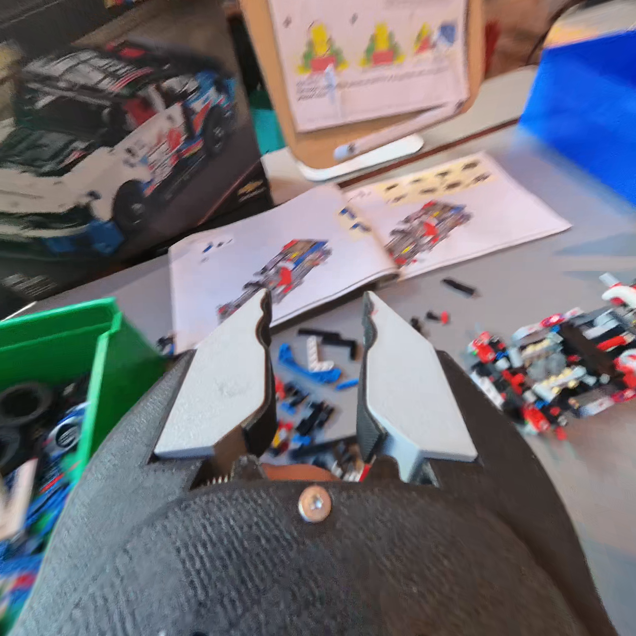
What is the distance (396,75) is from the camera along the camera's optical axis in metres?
0.361

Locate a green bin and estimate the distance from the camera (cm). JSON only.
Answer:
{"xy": [103, 344], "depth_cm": 20.3}

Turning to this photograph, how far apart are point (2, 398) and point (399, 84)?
0.584m

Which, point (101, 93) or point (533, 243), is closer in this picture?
point (101, 93)

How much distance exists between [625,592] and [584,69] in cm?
58.2

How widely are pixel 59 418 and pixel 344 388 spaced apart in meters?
0.292

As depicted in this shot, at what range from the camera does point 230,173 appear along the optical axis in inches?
15.60

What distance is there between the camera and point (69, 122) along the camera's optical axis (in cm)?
27.4

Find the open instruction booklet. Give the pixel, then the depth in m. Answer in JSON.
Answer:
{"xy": [309, 261], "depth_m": 0.339}

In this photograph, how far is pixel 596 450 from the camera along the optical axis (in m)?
0.225

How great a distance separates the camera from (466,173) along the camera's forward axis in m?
0.428

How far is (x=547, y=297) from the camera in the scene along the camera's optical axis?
0.998ft

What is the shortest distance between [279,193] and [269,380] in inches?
17.24

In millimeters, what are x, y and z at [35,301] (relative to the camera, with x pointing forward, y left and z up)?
(367, 388, 23)

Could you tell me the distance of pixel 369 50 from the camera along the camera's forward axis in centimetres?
34.0

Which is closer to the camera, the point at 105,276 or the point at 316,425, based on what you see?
the point at 316,425

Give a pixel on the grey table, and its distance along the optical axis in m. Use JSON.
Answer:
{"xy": [567, 282], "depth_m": 0.311}

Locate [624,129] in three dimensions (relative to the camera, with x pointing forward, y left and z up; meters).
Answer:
(0.347, -0.399, 0.245)

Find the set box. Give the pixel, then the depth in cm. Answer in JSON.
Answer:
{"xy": [113, 144], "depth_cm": 30.4}

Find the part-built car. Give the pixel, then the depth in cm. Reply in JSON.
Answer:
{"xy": [567, 371], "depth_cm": 23.0}

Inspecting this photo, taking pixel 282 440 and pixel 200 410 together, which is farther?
pixel 282 440

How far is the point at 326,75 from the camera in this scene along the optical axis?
1.088 ft
